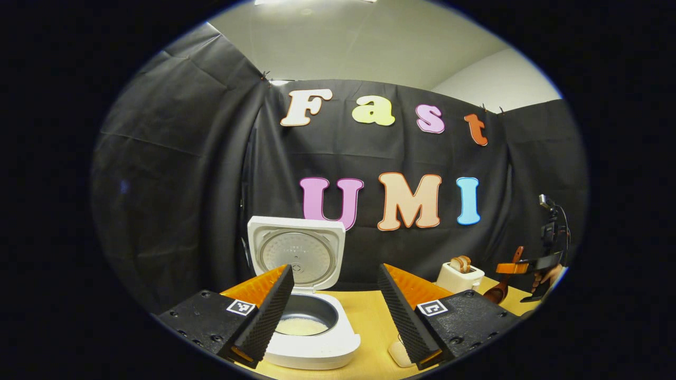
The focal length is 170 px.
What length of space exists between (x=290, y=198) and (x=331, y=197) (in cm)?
19.9

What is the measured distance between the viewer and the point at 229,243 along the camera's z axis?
61.7cm

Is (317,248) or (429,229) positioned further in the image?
(429,229)

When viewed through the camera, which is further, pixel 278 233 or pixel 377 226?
pixel 377 226

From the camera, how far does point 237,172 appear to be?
0.694m

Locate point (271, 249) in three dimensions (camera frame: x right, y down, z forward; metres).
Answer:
(-0.163, 0.163, 0.377)

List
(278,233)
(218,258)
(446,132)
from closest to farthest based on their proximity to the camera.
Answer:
(278,233) < (218,258) < (446,132)

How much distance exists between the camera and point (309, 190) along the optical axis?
76.5 cm

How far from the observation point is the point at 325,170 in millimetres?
785

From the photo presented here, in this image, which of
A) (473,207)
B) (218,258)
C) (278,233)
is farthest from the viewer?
(473,207)

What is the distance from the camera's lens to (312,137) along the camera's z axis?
828 millimetres

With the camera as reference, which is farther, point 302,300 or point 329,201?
point 329,201

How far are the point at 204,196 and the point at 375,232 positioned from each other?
752 mm

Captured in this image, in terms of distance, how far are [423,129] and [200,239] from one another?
120.3 centimetres

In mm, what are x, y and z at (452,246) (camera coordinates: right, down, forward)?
(584, 314, 662)

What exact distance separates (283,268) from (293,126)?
894 millimetres

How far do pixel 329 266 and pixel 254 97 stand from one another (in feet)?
3.516

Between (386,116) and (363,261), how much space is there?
0.850 metres

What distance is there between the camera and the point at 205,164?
1.668ft

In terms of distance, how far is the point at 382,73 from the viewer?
53.32 inches

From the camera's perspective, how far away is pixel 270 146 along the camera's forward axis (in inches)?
31.81

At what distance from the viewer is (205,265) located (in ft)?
1.520

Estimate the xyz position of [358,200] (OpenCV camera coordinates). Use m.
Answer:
(0.097, 0.042, 0.746)
